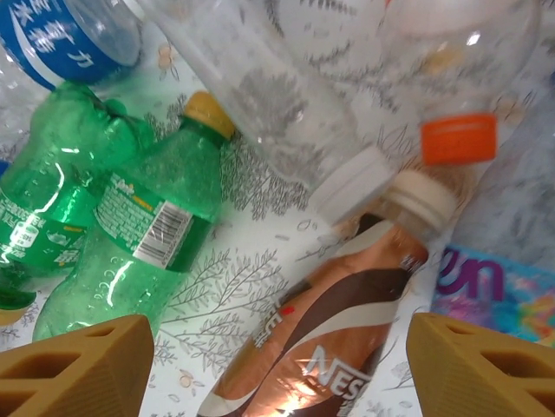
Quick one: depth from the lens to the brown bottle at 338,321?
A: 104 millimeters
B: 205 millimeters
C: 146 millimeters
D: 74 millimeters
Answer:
C: 146 millimeters
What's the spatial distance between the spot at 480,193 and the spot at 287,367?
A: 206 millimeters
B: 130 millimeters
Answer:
B: 130 millimeters
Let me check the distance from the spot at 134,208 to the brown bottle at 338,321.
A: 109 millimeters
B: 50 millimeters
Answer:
A: 109 millimeters
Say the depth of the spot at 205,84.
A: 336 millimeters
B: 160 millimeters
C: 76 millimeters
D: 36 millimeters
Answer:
B: 160 millimeters
